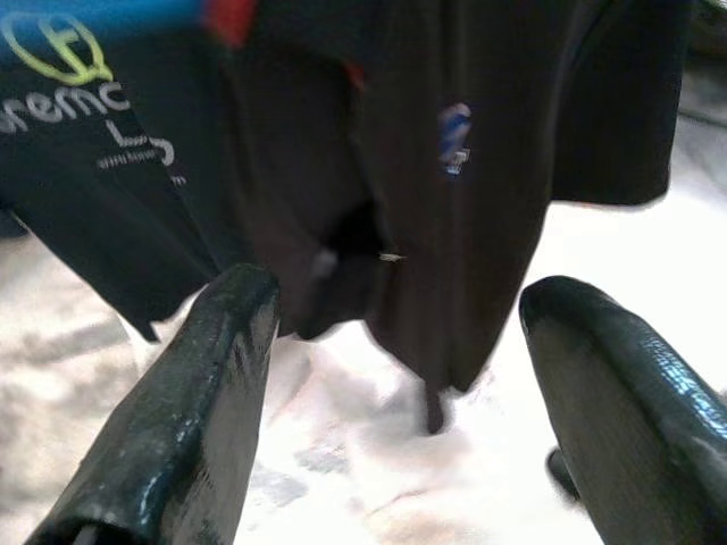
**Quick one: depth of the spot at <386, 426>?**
The z-distance from the camera to the spot at <386, 426> is 80.6 cm.

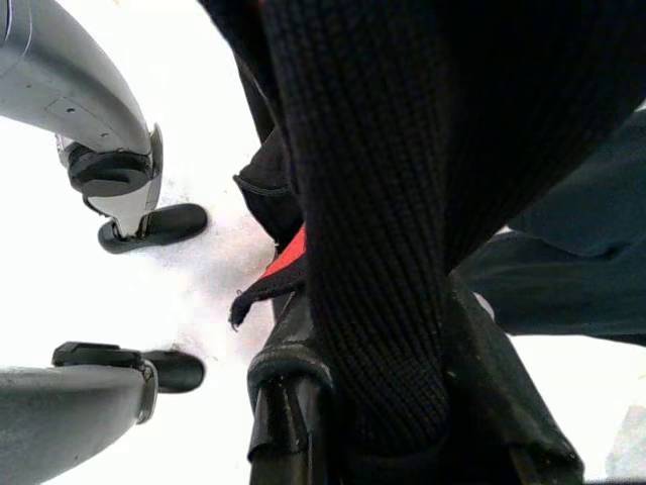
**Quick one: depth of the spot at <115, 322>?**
The z-distance from the camera to the spot at <115, 322> is 65.9 cm.

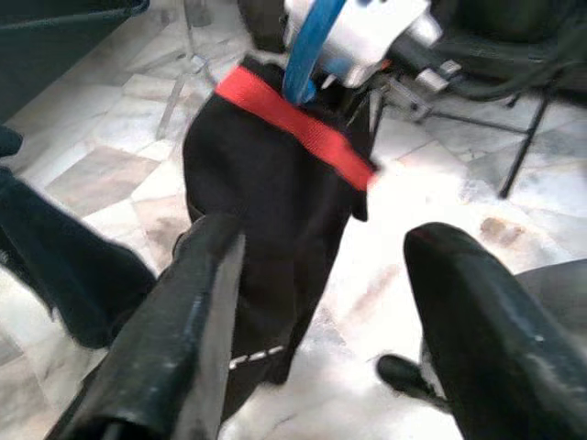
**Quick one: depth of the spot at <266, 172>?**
The z-distance from the camera to the spot at <266, 172> is 24.4 cm.

